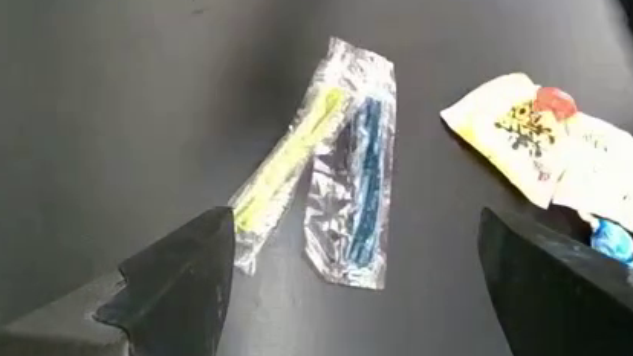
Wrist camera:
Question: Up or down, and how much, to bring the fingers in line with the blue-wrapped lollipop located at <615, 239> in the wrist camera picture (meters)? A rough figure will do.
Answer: Down 0.09 m

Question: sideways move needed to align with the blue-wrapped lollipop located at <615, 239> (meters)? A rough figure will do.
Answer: Right 0.16 m

